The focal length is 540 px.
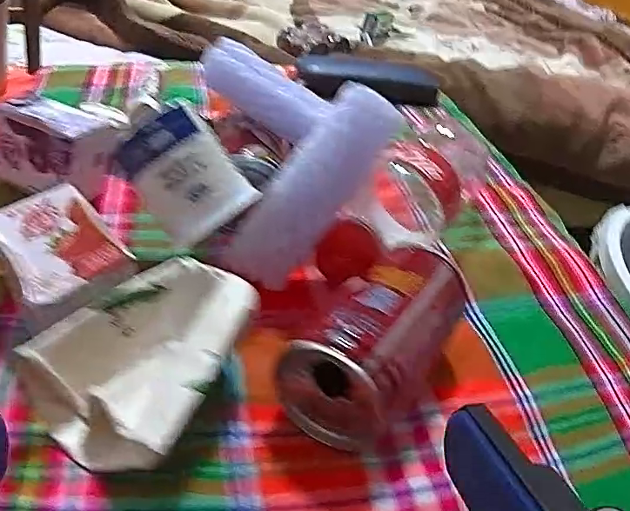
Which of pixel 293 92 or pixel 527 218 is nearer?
pixel 293 92

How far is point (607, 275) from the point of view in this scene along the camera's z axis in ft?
1.145

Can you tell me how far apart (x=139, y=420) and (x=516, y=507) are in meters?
0.122

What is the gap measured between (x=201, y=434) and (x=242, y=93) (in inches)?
7.39

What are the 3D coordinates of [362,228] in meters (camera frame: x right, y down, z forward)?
(0.023, -0.013, 0.259)

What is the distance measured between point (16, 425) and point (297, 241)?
152mm

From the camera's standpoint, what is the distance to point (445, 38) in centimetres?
110.0

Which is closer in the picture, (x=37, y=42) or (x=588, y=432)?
(x=588, y=432)

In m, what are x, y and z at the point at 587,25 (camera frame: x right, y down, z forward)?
(0.787, -0.628, 1.263)

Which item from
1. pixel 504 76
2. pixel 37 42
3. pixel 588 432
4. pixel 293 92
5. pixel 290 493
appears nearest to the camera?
pixel 290 493

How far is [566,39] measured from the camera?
1.205m

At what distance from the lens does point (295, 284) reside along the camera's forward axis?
0.906 ft

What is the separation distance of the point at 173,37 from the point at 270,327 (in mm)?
598

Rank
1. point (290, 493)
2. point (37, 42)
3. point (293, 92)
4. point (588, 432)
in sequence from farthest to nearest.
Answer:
point (37, 42) → point (293, 92) → point (588, 432) → point (290, 493)

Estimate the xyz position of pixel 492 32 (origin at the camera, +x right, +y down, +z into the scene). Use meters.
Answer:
(0.472, -0.564, 1.244)

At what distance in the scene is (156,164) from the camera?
0.767ft

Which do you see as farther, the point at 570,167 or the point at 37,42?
the point at 570,167

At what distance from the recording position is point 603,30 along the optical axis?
118.9cm

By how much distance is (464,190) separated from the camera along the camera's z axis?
29.5 cm

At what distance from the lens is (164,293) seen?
21.0 cm

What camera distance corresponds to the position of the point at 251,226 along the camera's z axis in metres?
0.254

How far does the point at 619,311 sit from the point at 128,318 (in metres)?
0.286

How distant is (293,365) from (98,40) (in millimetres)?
780
